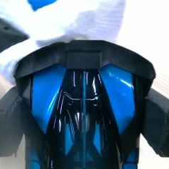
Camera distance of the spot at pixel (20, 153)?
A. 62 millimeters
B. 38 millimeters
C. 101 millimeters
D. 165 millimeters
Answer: D.
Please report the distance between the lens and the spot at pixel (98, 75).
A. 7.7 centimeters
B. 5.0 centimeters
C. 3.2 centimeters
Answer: A.
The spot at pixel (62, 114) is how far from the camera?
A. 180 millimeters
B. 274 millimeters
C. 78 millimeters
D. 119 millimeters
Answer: C.
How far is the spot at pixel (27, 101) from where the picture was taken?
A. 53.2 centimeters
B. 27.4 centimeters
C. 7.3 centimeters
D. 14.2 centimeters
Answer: C.
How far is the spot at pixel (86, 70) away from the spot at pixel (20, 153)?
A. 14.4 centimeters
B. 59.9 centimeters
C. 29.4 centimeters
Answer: A.
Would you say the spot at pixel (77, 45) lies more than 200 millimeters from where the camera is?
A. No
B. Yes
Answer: A.
